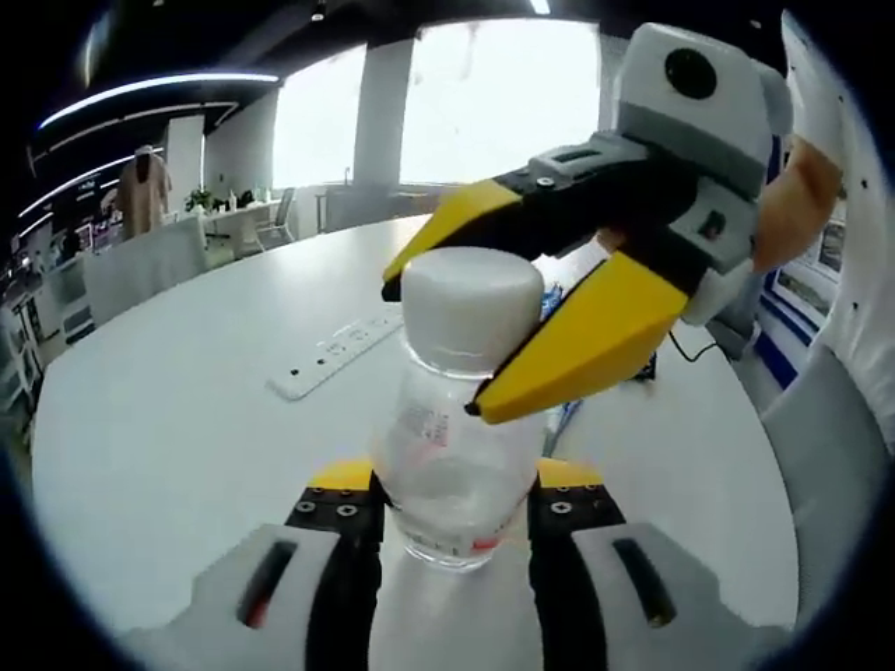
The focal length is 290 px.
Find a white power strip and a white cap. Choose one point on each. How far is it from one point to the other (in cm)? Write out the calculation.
White power strip: at (336, 355), depth ≈ 32.6 cm
White cap: at (473, 294), depth ≈ 6.0 cm
Difference in the image plane ≈ 14.8 cm
Depth difference = 32.6 − 6.0 = 26.6 cm
Total distance = √(difference in the image plane² + depth difference²) = √(14.8² + 26.6²) = 30.4 cm
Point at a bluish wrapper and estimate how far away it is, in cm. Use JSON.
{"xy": [560, 414], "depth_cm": 25.5}
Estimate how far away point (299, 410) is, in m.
0.242
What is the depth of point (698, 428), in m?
0.247
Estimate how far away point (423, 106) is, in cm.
219.5
